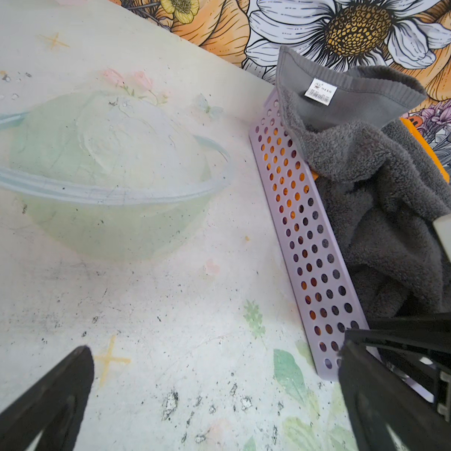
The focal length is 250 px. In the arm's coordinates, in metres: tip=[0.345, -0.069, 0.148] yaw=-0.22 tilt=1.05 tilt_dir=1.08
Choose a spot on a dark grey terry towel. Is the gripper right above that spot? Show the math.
Dark grey terry towel: pixel (386, 193)
Where the gripper would land: (141, 369)
Offset right in the picture ≈ 0.209 m
Offset up in the picture ≈ 0.149 m
Picture right, in the arm's axes = (cos(yaw), sin(yaw)) = (cos(-0.22), sin(-0.22)) = (0.976, -0.218)
Picture up, in the arm's axes = (-sin(yaw), cos(yaw)) = (0.218, 0.976)
Move = offset right · picture right + offset up · picture up = 0.209 · (0.976, -0.218) + 0.149 · (0.218, 0.976) = (0.236, 0.100) m
Target = tip + move = (0.345, -0.069) + (0.236, 0.100) = (0.581, 0.031) m
Distance to move = √(0.236² + 0.100²) = 0.256 m
Lined up (within 0.02 m)? 0.256 ≥ 0.02, so no
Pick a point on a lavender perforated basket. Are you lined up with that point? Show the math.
Lavender perforated basket: pixel (328, 304)
Where the gripper would land: (141, 369)
Offset right in the picture ≈ 0.165 m
Offset up in the picture ≈ 0.051 m
Picture right, in the arm's axes = (cos(yaw), sin(yaw)) = (cos(-0.22), sin(-0.22)) = (0.976, -0.218)
Picture up, in the arm's axes = (-sin(yaw), cos(yaw)) = (0.218, 0.976)
Move = offset right · picture right + offset up · picture up = 0.165 · (0.976, -0.218) + 0.051 · (0.218, 0.976) = (0.172, 0.014) m
Target = tip + move = (0.345, -0.069) + (0.172, 0.014) = (0.517, -0.055) m
Distance to move = √(0.172² + 0.014²) = 0.173 m
Lined up (within 0.02 m)? 0.173 ≥ 0.02, so no
